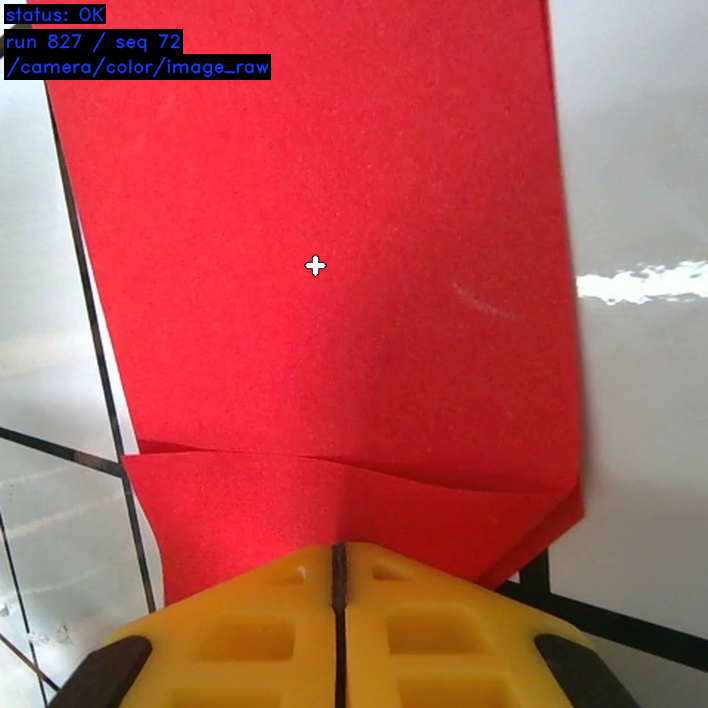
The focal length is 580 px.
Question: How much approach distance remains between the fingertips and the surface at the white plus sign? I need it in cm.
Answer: 1.4

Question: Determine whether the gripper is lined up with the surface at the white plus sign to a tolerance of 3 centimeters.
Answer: No

